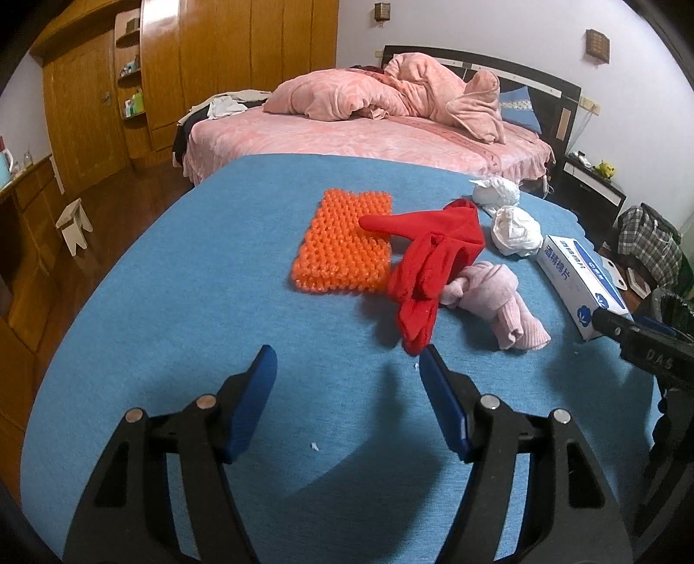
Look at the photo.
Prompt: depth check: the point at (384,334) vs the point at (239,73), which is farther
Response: point at (239,73)

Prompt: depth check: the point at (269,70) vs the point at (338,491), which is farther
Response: point at (269,70)

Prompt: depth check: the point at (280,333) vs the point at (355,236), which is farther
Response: point at (355,236)

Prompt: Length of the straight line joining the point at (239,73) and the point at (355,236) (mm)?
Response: 3089

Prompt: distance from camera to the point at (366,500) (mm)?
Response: 92

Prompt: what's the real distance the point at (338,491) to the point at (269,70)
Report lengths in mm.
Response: 3385

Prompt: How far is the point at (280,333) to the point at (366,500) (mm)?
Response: 107

